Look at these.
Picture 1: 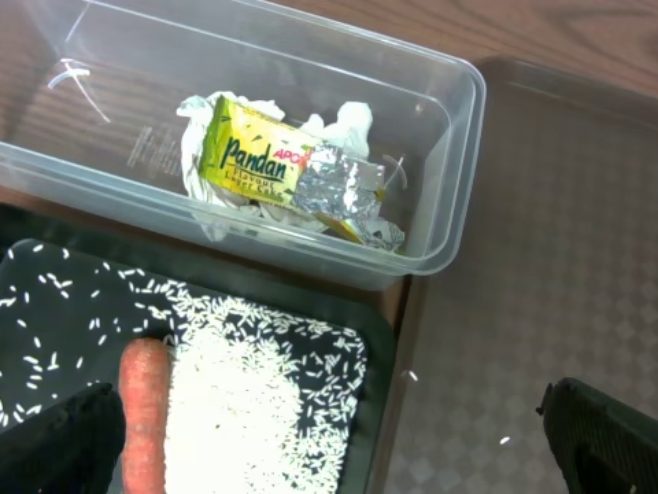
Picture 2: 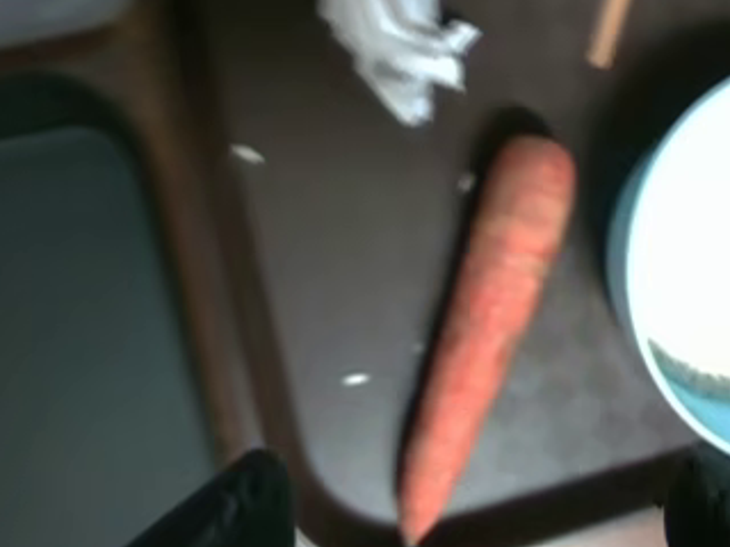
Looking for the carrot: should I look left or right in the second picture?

right

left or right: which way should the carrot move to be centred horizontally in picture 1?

right

